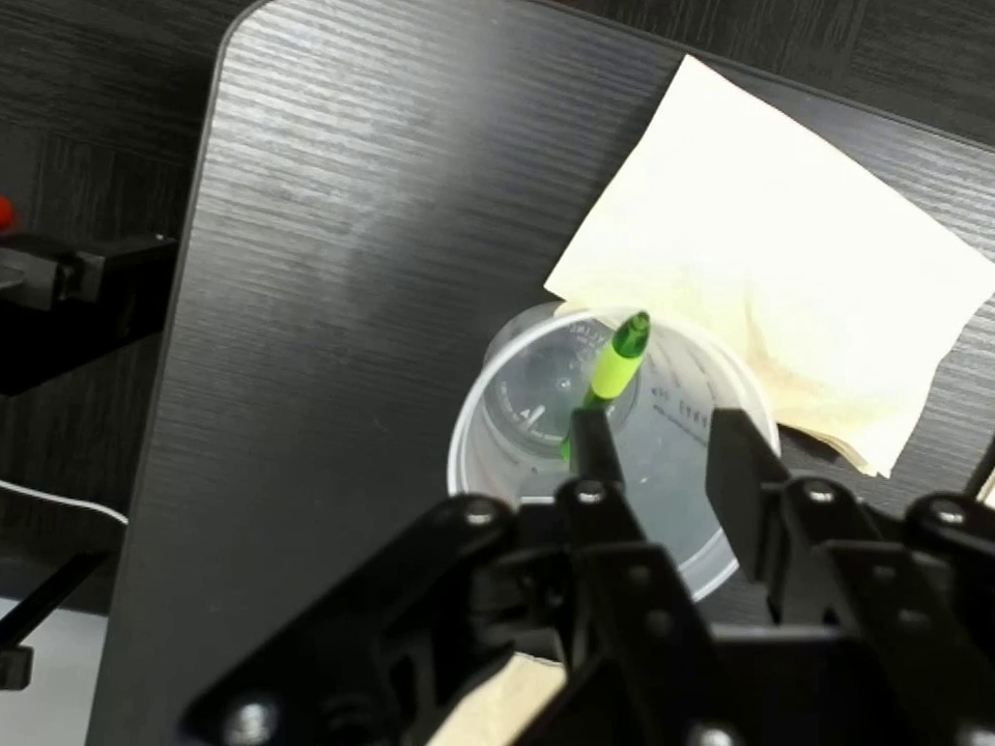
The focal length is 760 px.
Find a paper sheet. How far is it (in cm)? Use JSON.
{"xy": [746, 236], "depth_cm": 30.6}
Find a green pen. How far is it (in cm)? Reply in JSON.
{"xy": [622, 353], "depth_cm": 20.2}
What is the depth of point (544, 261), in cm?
30.4
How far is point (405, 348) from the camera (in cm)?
30.7
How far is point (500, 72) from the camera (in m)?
0.288
